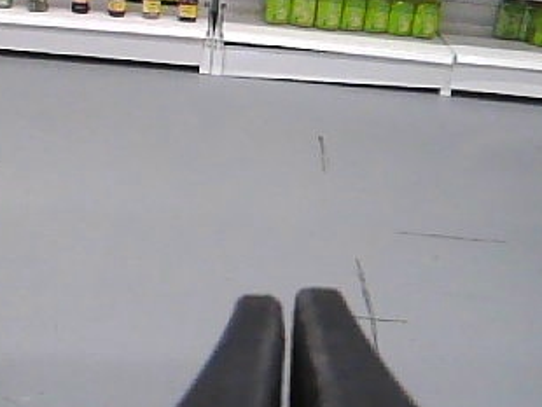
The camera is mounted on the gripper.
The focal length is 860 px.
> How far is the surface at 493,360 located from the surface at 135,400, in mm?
~714mm
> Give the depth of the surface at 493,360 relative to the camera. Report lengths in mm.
~1760mm
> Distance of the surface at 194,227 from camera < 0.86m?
nope
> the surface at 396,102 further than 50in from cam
yep
